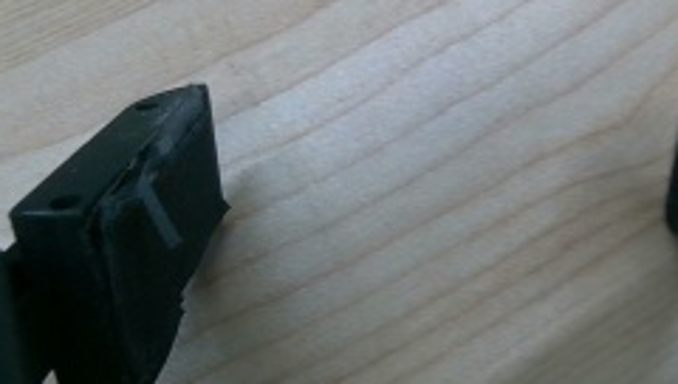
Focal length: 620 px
the point at <617, 255> camera distance:
10 centimetres
lens-to-point at <317, 213> distance:
11 centimetres
closest between the point at <419, 323> and the point at <422, 7>:
the point at <419, 323>
the point at <546, 280> distance to camera:
10 centimetres
the point at <453, 292> distance from viewpoint:
10 centimetres
depth to the point at <224, 114>:
12 centimetres
the point at <617, 255> to the point at <224, 114> dist:
7 centimetres
